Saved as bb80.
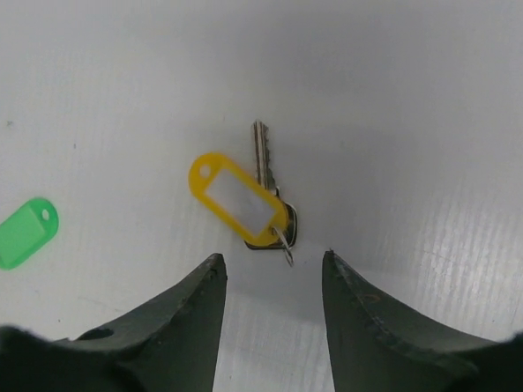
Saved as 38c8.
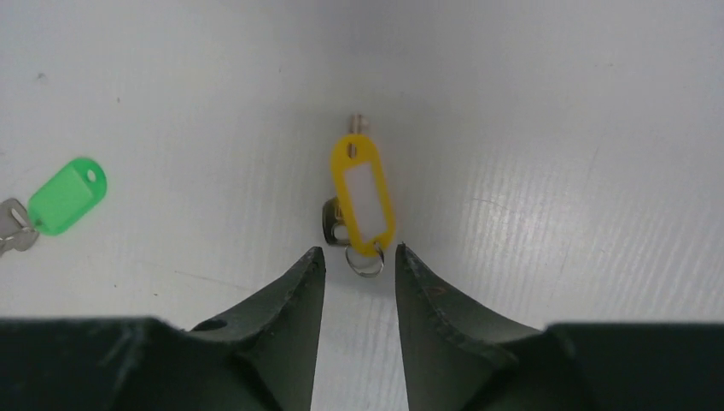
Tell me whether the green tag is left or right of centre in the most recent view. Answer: left
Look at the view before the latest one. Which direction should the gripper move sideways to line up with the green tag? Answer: left
